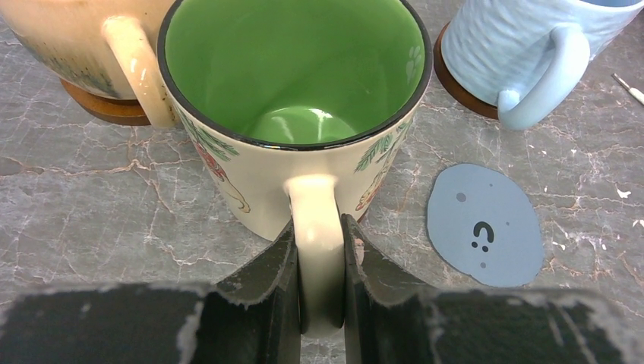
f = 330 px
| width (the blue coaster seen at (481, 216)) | 3 in. |
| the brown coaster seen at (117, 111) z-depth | 9 in. |
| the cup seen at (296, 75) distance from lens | 8 in. |
